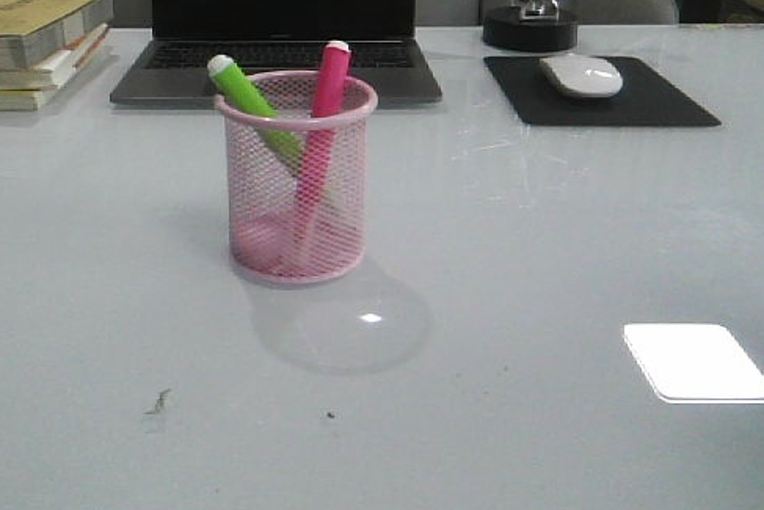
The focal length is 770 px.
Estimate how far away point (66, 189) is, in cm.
55.3
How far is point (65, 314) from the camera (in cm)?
41.1
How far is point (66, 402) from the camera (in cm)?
35.0
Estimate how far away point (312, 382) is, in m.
0.361
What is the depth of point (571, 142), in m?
0.625
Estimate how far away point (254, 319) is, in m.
0.408
